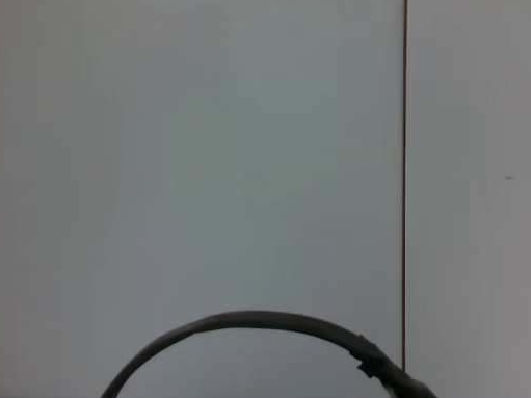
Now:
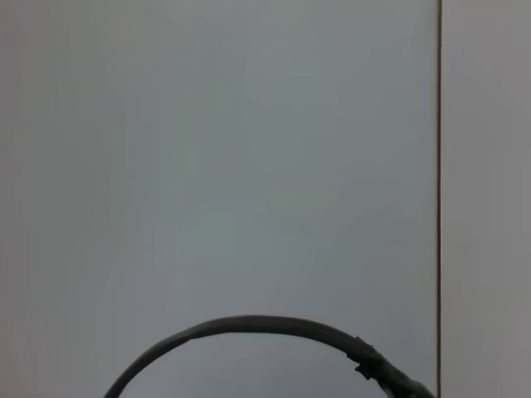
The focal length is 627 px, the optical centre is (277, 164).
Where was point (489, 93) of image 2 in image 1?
[449, 92]
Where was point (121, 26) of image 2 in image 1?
[108, 27]
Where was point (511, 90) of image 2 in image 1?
[468, 91]
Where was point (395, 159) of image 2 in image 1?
[365, 152]
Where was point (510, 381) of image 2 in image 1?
[467, 352]
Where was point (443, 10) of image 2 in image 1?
[408, 18]
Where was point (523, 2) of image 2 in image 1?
[479, 12]
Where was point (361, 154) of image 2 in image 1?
[334, 147]
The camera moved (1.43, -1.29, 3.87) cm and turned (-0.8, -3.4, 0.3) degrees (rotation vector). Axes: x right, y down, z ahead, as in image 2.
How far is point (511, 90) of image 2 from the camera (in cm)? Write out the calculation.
In image 1: (468, 91)
Lens distortion: small
With the camera's turn undone = (468, 91) rotated by (0.8, 3.4, -0.3) degrees = (509, 79)
Shift in y = 79 - 90 = -11 px
Pixels from centre = 79 - 164 = -85 px
Depth = (focal length · move down - pixels from centre · move ahead) / shift = (627 · (-1.29) - (-85) · 3.87) / (-11) = (-808.83 - (-328.95)) / (-11) = -479.88 / (-11) = 43.6 cm
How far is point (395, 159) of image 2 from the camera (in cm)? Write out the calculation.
In image 1: (365, 152)
Lens distortion: small
With the camera's turn undone = (365, 152) rotated by (0.8, 3.4, -0.3) degrees = (403, 143)
Shift in y = 143 - 159 = -16 px
Pixels from centre = 143 - 164 = -21 px
Depth = (focal length · move down - pixels from centre · move ahead) / shift = (627 · (-1.29) - (-21) · 3.87) / (-16) = (-808.83 - (-81.27)) / (-16) = -727.56 / (-16) = 45.5 cm
